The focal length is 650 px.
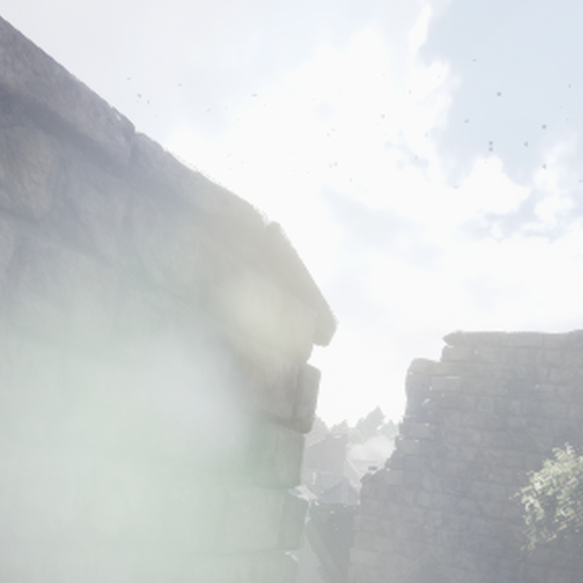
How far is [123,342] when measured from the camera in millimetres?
2988

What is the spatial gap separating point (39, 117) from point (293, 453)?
268 cm

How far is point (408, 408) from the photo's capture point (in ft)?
68.7

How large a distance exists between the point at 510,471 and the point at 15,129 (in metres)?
15.3

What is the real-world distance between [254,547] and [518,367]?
13.7 meters

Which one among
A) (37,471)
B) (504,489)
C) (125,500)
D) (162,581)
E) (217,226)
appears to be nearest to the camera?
(37,471)

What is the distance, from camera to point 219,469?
3.65 meters

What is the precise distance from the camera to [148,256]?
3164mm

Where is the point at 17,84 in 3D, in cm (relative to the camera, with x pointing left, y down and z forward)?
(104, -77, 248)

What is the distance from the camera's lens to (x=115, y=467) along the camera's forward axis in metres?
2.90

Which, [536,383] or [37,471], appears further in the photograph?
[536,383]

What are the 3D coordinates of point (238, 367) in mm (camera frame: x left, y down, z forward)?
(328, 464, 3848)

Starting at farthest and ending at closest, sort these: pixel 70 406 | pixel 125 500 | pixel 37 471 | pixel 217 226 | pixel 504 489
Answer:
1. pixel 504 489
2. pixel 217 226
3. pixel 125 500
4. pixel 70 406
5. pixel 37 471

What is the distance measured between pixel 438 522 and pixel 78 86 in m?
15.3

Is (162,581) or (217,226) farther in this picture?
(217,226)

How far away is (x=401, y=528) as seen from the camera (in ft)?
52.7

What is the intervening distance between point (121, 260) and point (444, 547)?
14.8m

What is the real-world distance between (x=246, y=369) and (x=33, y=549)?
170cm

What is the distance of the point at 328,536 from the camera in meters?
18.0

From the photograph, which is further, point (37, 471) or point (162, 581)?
point (162, 581)

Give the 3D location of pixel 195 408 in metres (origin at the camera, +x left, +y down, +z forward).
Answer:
(0.53, 0.64, 3.46)

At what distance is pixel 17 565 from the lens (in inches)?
94.5

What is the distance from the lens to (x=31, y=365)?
2513 mm
